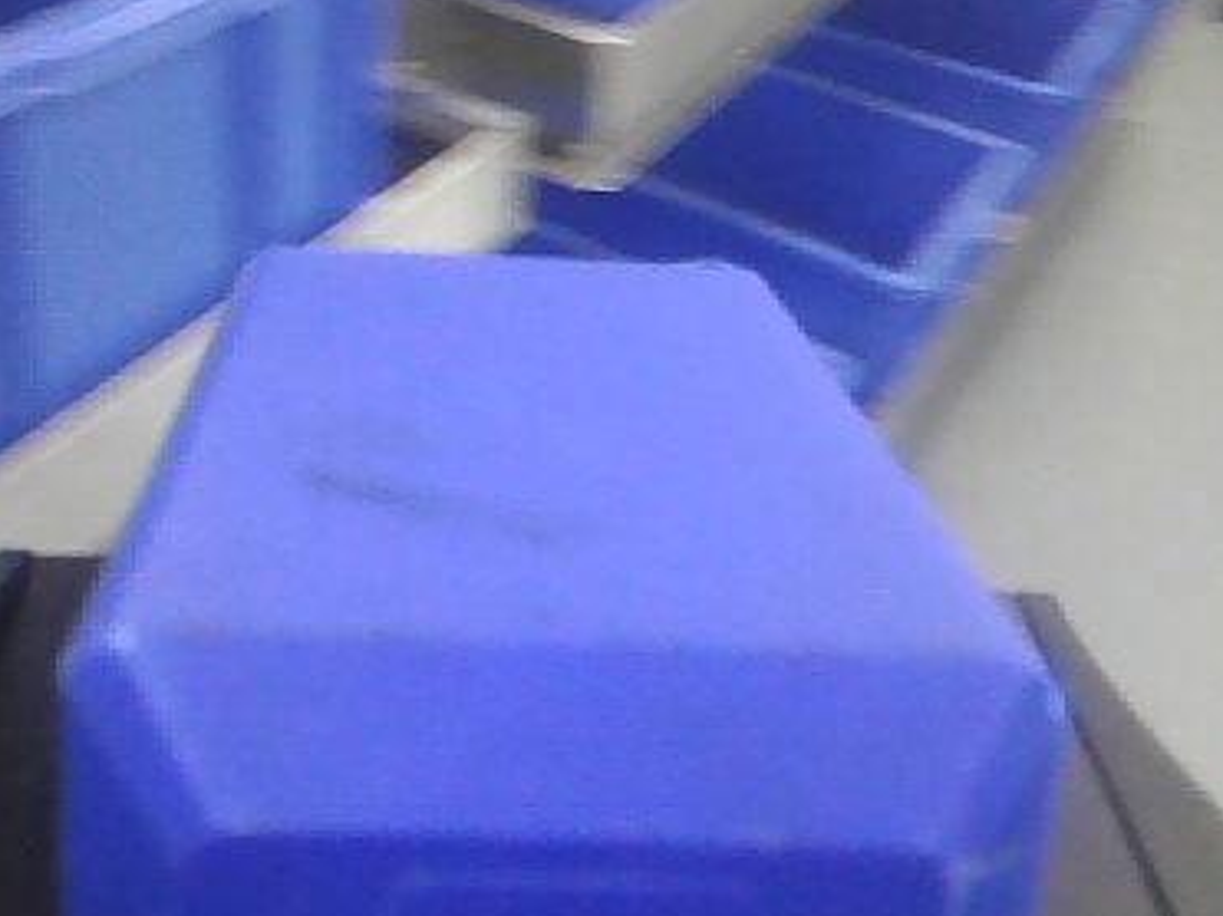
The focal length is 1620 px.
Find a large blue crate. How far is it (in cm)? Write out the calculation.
Position in the image: (562, 743)
Endpoints: (64, 728), (1063, 728)
Span in pixels = 1063 − 64 = 999 px
Real span ≈ 4.7 cm
Depth = focal length × real span ÷ span in pixels = 1620 × 4.7 ÷ 999 = 7.6 cm
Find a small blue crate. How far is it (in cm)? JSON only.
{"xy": [862, 205], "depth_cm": 179.3}
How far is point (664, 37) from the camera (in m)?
1.002
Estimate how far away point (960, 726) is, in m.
0.075
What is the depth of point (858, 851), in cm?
6.9
